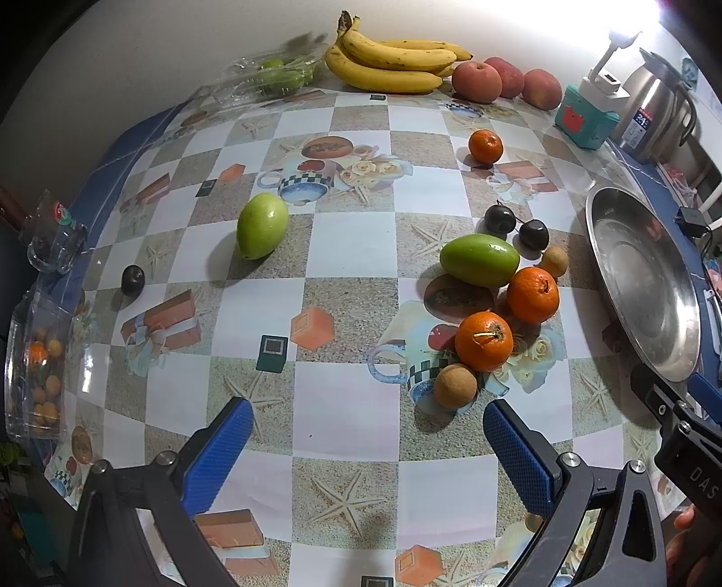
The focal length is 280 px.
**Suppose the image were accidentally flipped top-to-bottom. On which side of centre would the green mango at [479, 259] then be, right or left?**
right

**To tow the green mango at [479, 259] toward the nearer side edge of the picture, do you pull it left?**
no

